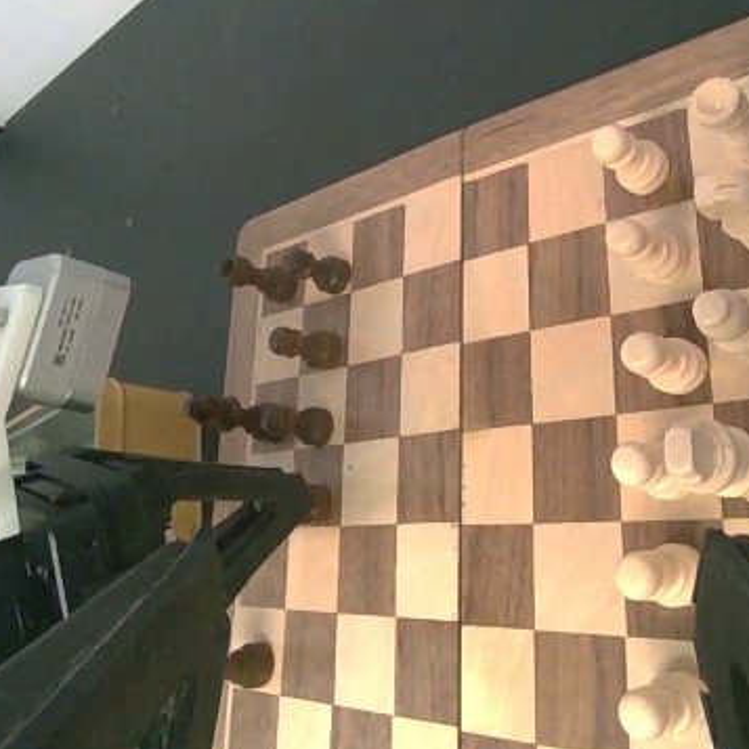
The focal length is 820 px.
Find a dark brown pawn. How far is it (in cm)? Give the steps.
Pixel: (315, 347)
Opposite edges: (268, 344), (341, 352)
Size in pixels = √((341 − 268)² + (352 − 344)²) = 73 px
Physical size ≈ 2.9 cm
Depth = focal length × physical size / size in pixels = 820 × 2.9 / 73 = 32.6 cm
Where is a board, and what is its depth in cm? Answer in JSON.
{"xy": [452, 630], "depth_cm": 26.1}
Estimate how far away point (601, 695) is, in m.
0.224
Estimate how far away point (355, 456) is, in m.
0.309
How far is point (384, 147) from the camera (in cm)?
38.1
